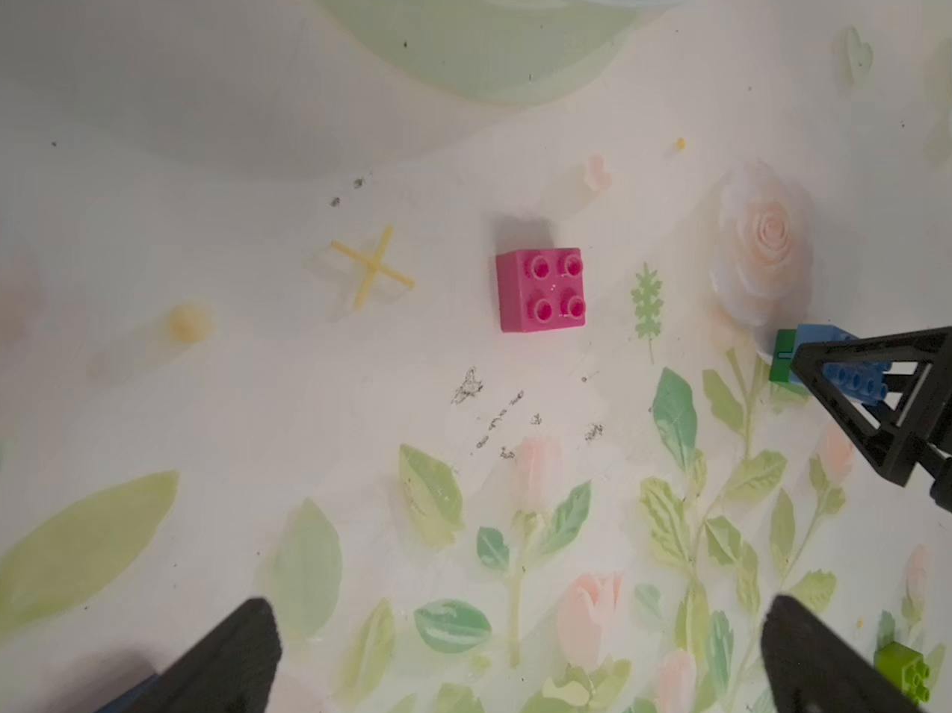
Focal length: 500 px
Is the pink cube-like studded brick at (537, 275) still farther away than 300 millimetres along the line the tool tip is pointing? No.
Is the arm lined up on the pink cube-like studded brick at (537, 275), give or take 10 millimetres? No.
